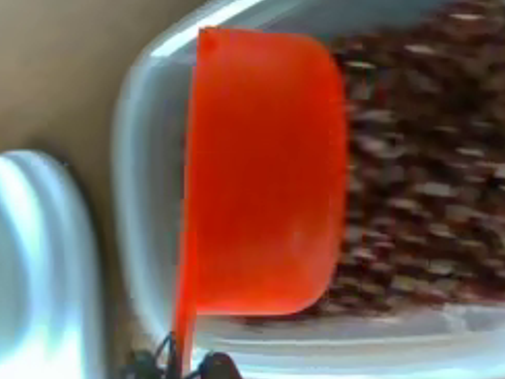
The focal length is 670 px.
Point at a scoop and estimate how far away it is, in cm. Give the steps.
Location: (268, 129)
Edges: (255, 316), (275, 33)
Size in pixels = sqrt((275 - 255)**2 + (316 - 33)**2) = 284 px
True size ~ 4.6 cm
Depth = focal length * true size / size in pixels = 670 * 4.6 / 284 = 10.9 cm
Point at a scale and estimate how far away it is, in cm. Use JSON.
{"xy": [11, 241], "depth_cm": 38.8}
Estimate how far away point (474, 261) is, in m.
0.189
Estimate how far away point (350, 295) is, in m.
0.211
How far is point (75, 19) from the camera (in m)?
0.430
